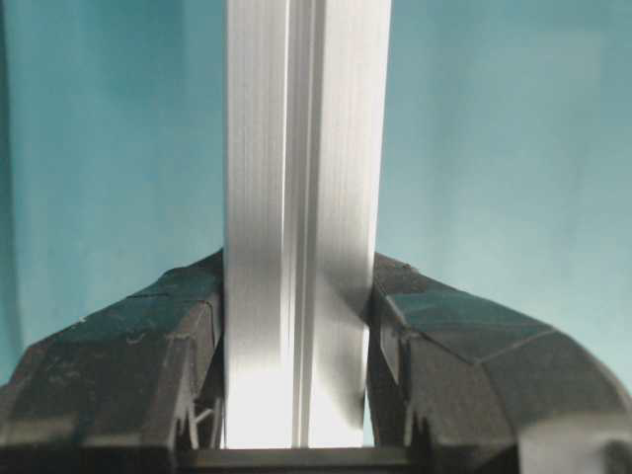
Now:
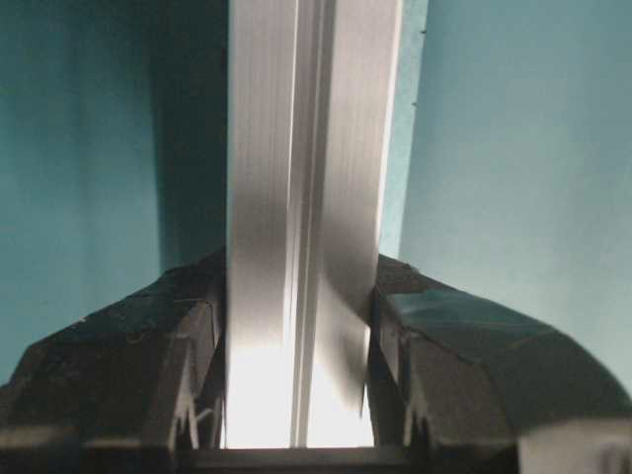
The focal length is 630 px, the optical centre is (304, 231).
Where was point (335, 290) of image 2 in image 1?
moved
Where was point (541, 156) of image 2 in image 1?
[429, 103]
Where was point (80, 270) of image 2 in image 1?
[187, 162]
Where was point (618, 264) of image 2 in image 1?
[475, 164]
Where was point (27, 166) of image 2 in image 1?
[165, 104]
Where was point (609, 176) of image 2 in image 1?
[466, 114]
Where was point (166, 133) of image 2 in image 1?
hidden
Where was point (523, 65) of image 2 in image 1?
[417, 56]
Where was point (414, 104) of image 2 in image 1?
hidden
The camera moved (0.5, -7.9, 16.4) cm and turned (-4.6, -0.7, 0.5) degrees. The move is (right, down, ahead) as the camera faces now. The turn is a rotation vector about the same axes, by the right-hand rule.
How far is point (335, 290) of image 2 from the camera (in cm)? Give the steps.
Match in image 1: it moved, so can't triangulate
Depth ~ 12.0 cm
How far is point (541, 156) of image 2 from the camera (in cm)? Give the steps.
Match in image 1: (429, 103)
Lens distortion: small
Corrected for the turn = (429, 103) rotated by (4.6, 0.7, -0.5) degrees = (438, 48)
Disparity in y = 48 - 156 = -108 px
Pixels from centre = 48 - 231 = -183 px
Depth = (focal length * move down - pixels from centre * move ahead) / disparity = (630 * (-7.9) - (-183) * 16.4) / (-108) = (-4977 - (-3001.2)) / (-108) = -1975.8 / (-108) = 18.3 cm
